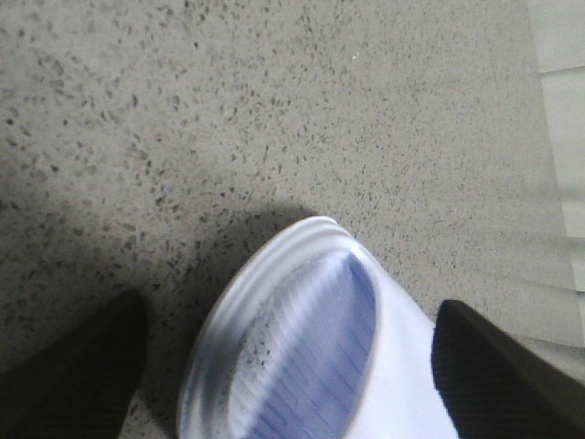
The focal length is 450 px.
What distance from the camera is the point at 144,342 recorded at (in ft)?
0.376

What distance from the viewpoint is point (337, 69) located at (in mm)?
193

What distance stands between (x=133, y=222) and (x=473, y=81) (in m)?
0.262

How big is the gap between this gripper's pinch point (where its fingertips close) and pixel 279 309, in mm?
26

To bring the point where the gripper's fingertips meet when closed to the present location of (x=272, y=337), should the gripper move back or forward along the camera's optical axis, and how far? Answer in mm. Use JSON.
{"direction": "forward", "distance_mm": 26}

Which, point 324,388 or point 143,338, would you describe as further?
point 324,388

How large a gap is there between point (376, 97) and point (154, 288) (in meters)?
0.140

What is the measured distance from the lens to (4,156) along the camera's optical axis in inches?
3.99

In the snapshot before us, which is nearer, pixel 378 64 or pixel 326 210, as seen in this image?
pixel 326 210

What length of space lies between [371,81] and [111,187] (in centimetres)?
13.7

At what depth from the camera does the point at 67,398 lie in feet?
0.253

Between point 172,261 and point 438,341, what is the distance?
0.078 metres

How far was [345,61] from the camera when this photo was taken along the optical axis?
0.196 meters

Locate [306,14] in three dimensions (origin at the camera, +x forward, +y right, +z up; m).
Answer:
(0.175, 0.005, 0.072)

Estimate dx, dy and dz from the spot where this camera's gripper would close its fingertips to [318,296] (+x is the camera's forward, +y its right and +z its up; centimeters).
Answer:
(4.1, 0.9, 0.0)

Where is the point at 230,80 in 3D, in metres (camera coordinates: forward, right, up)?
(0.149, -0.021, 0.040)

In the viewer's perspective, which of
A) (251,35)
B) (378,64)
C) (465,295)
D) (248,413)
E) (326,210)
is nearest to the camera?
(248,413)

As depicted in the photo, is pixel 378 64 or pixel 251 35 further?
pixel 378 64

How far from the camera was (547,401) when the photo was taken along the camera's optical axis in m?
0.073

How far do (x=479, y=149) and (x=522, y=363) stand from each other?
267 mm

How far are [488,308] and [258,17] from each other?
306 mm

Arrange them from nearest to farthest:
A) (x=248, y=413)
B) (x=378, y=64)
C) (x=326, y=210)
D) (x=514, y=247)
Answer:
(x=248, y=413) → (x=326, y=210) → (x=378, y=64) → (x=514, y=247)

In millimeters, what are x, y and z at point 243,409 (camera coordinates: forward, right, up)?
(132, -14, -61)

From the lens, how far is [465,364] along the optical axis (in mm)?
100

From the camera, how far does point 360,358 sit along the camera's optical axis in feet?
0.481

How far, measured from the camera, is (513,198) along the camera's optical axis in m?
0.397

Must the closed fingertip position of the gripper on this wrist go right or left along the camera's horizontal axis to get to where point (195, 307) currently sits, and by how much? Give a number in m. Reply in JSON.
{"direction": "left", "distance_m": 0.031}
